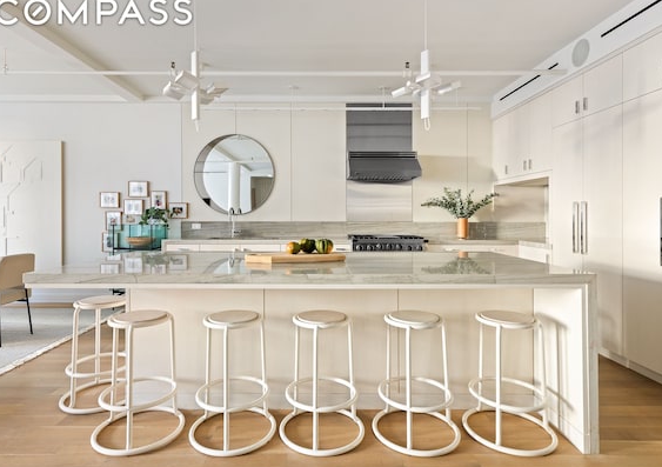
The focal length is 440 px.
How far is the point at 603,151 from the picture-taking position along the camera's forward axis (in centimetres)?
338

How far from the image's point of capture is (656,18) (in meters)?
2.82

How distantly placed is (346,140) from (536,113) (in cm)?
222

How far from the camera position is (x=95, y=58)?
14.1 ft

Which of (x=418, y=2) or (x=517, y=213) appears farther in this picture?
(x=517, y=213)

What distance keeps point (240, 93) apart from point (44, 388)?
12.4ft

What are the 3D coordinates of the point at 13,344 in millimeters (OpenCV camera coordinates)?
(-2848, 994, 4036)

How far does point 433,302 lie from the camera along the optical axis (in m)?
2.55

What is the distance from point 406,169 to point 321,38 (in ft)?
6.46

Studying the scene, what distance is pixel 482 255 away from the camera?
9.77 feet

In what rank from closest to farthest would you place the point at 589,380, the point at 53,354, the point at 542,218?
1. the point at 589,380
2. the point at 53,354
3. the point at 542,218

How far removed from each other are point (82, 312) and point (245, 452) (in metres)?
4.10

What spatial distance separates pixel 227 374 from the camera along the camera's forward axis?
2.10 meters

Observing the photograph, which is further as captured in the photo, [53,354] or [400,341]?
[53,354]

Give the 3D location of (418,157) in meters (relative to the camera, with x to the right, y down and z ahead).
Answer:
(1.10, -0.97, 5.53)

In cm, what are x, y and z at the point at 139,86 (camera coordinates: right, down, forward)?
(-221, -169, 517)

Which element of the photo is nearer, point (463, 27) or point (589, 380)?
point (589, 380)

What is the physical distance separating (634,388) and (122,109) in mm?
5985

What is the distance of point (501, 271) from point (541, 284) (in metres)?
0.19

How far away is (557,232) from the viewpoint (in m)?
4.07

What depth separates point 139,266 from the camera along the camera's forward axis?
94.2 inches

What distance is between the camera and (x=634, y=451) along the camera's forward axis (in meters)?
2.10

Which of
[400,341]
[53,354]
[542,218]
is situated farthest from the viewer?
[542,218]
